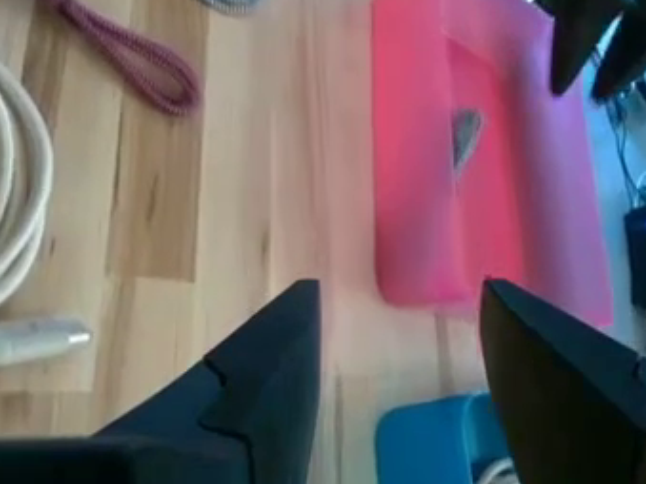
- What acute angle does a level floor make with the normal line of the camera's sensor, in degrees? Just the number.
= 46
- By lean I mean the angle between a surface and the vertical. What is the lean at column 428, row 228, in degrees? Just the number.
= 4
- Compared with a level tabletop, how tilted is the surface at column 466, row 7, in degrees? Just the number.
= 82
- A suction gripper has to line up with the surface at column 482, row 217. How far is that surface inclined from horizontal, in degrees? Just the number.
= 1
